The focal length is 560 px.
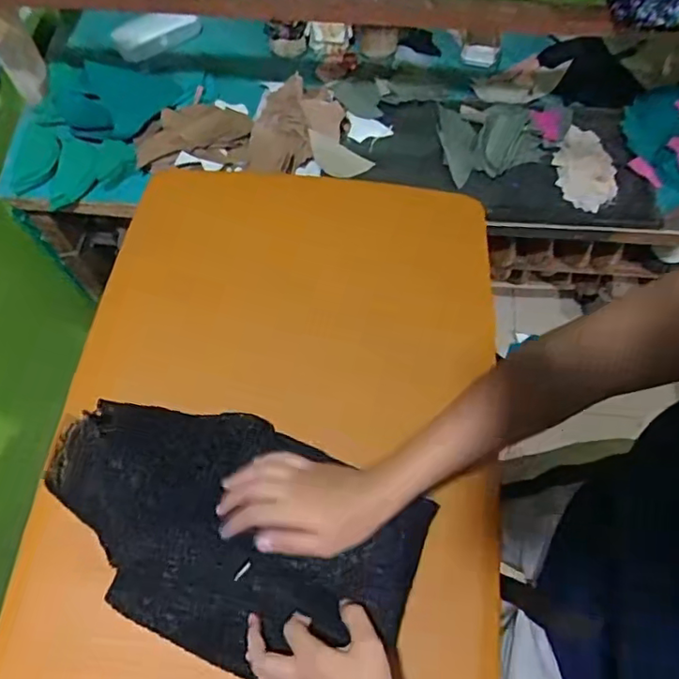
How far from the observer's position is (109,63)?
3.111 ft

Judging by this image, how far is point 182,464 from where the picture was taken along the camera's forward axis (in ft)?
1.659

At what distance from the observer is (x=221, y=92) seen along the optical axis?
0.982 meters

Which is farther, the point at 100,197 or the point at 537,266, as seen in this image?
the point at 537,266

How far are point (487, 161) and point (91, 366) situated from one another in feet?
2.236

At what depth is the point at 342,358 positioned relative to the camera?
844mm

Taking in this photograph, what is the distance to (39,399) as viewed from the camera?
1.102m

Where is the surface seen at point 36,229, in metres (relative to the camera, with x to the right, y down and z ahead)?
(-0.580, -0.211, 1.077)

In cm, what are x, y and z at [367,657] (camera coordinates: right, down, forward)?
(2.2, 24.8, 43.9)

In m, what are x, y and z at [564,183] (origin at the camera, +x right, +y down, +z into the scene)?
(0.362, -0.252, 0.908)

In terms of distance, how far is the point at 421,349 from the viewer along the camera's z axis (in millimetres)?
840

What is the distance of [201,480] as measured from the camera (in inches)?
19.82

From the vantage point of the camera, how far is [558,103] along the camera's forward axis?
39.62 inches

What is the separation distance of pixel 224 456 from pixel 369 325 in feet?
1.201

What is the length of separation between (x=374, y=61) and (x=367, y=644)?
3.208ft

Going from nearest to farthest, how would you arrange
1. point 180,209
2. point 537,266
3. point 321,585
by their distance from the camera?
1. point 321,585
2. point 180,209
3. point 537,266

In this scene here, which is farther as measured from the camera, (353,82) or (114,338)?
(353,82)

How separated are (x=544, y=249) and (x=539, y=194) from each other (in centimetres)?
20.9

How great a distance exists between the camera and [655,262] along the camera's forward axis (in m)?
1.089

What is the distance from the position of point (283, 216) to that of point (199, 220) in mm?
109

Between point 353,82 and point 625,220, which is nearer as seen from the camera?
point 625,220

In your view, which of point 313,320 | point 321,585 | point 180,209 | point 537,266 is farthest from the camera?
point 537,266

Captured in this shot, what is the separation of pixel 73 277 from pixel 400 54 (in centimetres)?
77.4
